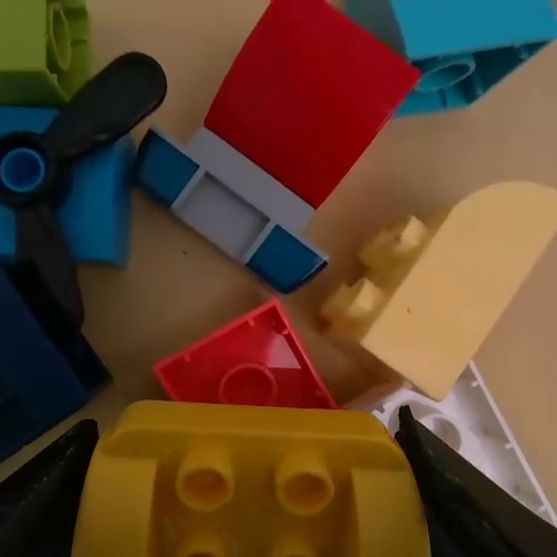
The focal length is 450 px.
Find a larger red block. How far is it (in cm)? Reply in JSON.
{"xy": [315, 87], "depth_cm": 9.2}
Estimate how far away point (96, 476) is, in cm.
7.1
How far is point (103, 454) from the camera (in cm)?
7.5
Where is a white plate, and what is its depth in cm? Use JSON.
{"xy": [489, 447], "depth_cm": 11.0}
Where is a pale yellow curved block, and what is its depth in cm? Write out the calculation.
Location: (470, 284)
Opposite edges: (378, 359), (500, 182)
Size in the image = sqrt((500 - 378)^2 + (359 - 182)^2) = 215 px
Physical size: about 4.2 cm
Depth = focal length * physical size / size in the image = 450 * 4.2 / 215 = 8.8 cm
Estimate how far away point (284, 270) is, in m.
0.10
